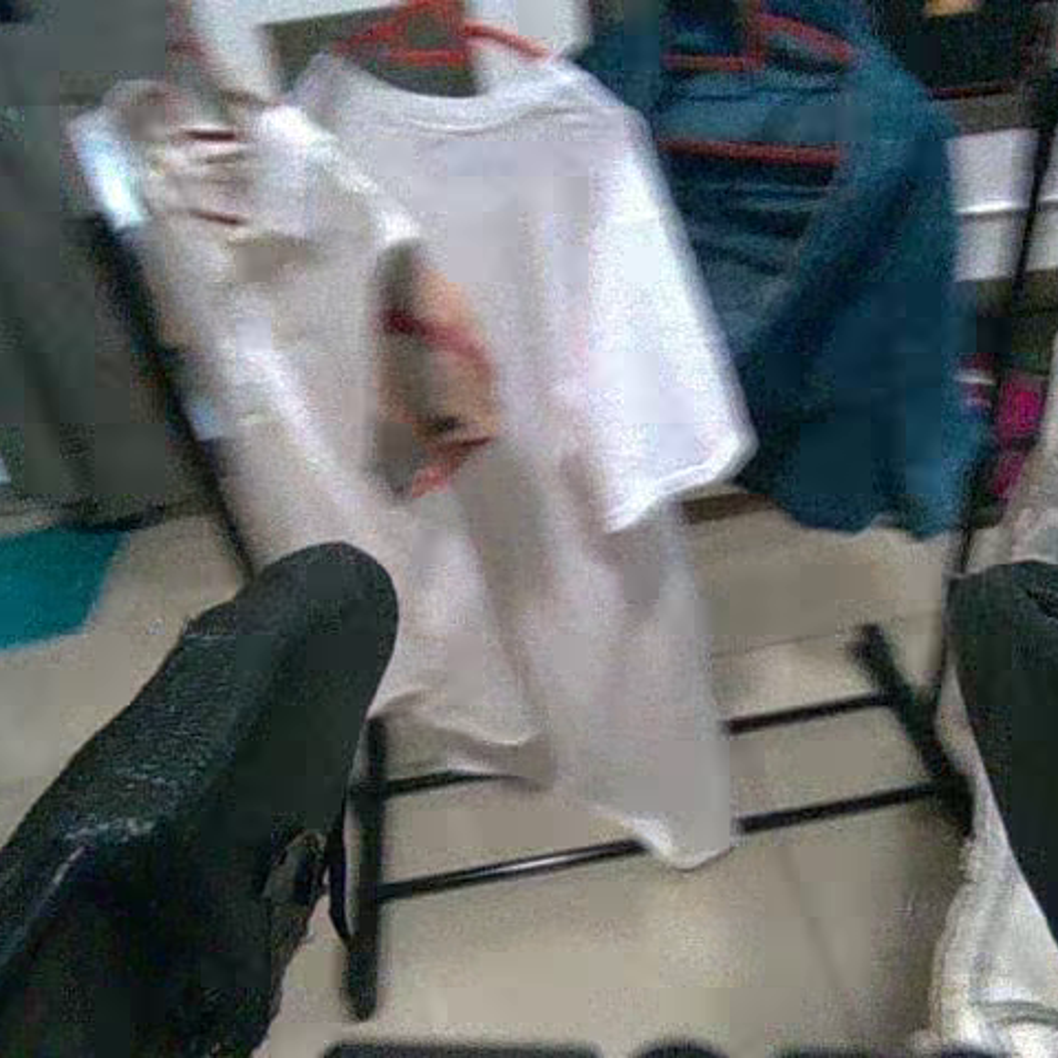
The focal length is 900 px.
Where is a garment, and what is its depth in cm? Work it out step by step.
Position in the image: (832, 281)
Edges: (755, 69), (933, 532)
Size in pixels = sqrt((933 - 755)**2 + (532 - 69)**2) = 496 px
Physical size ~ 35.3 cm
Distance = focal length * physical size / size in pixels = 900 * 35.3 / 496 = 64.1 cm
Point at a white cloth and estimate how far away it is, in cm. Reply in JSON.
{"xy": [552, 660], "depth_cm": 79.5}
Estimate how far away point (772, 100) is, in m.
0.606
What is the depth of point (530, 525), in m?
0.682
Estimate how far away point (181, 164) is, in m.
0.599
